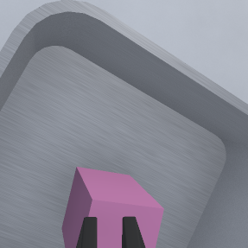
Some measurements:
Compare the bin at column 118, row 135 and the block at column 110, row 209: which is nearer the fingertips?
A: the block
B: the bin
A
